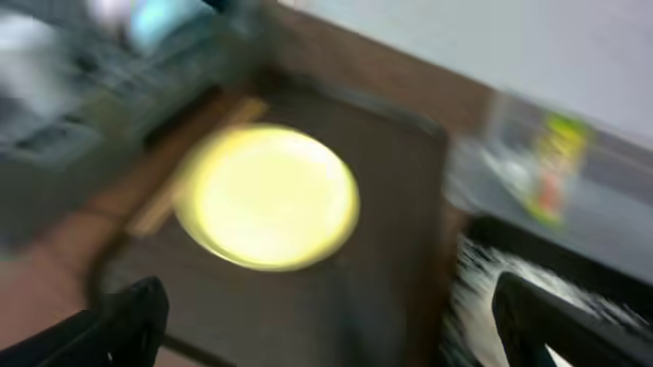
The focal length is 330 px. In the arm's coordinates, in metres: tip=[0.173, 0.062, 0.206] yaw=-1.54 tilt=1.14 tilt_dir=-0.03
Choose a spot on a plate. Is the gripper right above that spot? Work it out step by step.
Plate: at (267, 194)
Going straight down, the gripper lands: below the picture
Error right in the picture ≈ -0.035 m
Error up in the picture ≈ 0.200 m
Picture right, in the arm's axes = (cos(yaw), sin(yaw)) = (cos(-1.54), sin(-1.54)) = (0.031, -1.000)
Picture up, in the arm's axes = (-sin(yaw), cos(yaw)) = (1.000, 0.031)
Move = error right · picture right + error up · picture up = -0.035 · (0.031, -1.000) + 0.200 · (1.000, 0.031) = (0.199, 0.041) m
Goal = tip + move = (0.173, 0.062) + (0.199, 0.041) = (0.372, 0.103) m
Length of the move = √(0.199² + 0.041²) = 0.203 m
Lined up (within 0.02 m)? 0.203 ≥ 0.02, so no
